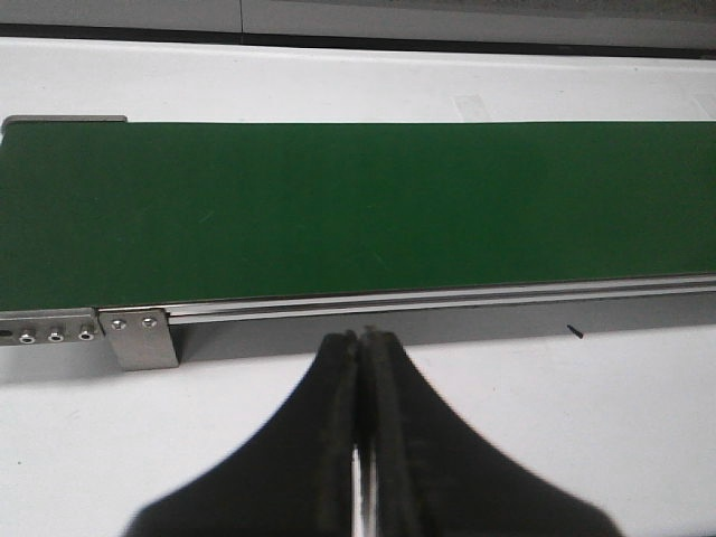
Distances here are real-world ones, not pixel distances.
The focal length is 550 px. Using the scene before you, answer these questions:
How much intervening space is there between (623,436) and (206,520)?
1.195 ft

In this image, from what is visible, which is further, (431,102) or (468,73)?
(468,73)

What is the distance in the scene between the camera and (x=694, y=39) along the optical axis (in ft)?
2.118

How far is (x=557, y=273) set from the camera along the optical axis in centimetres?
34.4

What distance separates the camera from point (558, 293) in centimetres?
35.0

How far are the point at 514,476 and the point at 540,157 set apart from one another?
1.232 feet

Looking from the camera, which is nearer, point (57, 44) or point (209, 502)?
point (209, 502)

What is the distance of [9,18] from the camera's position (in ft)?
1.739

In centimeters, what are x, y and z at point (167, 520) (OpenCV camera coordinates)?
(-2.0, 2.9, 5.8)

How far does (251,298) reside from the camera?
30.9 cm

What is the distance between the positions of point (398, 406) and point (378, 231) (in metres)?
0.267

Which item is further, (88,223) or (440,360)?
(440,360)

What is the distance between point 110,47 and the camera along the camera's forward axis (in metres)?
0.542

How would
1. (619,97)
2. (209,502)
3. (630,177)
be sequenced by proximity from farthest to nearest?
(619,97) > (630,177) > (209,502)

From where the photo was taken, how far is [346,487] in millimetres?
71

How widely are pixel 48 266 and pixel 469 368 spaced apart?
0.266 m

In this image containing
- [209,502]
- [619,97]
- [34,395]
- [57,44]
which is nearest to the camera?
[209,502]

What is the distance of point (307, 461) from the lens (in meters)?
0.071

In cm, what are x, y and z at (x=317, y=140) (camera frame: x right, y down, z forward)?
(-3.0, -7.5, 39.7)

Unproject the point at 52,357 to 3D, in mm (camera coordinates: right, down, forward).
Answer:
(-191, 71, 344)

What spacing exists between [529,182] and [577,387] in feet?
0.475

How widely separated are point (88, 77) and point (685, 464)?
565 millimetres

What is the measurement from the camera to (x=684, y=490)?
338mm
